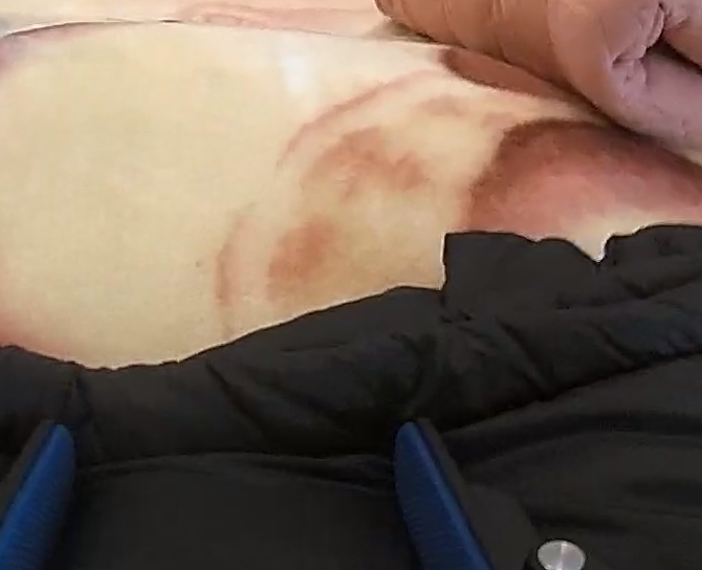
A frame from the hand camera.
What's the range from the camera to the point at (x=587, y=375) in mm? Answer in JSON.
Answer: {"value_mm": 147}
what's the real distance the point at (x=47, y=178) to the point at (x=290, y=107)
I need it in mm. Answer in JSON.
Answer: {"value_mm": 102}
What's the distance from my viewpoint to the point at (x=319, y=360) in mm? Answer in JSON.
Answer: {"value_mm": 133}
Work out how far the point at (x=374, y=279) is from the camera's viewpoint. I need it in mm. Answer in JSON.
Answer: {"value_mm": 193}
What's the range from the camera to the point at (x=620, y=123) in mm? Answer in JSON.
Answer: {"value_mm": 289}
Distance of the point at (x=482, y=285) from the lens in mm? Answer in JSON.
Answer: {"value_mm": 185}
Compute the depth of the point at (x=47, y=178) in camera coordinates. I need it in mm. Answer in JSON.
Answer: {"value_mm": 193}
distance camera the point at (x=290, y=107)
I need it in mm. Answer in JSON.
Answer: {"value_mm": 252}
